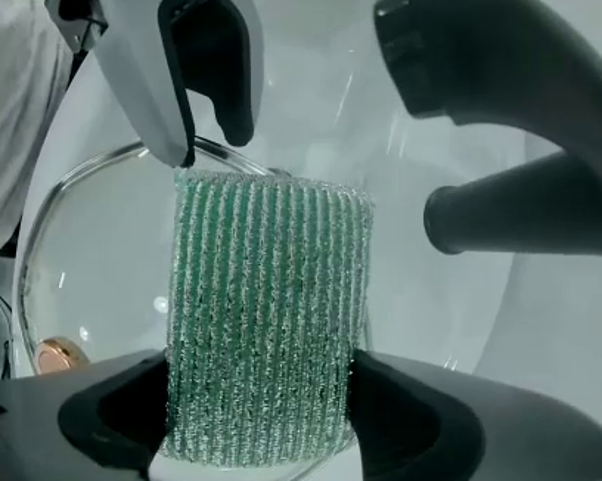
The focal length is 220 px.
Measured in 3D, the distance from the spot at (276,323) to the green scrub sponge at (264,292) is 0.014 m.
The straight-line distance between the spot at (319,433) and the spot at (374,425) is 0.025 m.
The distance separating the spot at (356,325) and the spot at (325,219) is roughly 0.052 m.
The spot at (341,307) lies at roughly 0.100 m from the camera.
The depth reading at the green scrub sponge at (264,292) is 0.092 m.
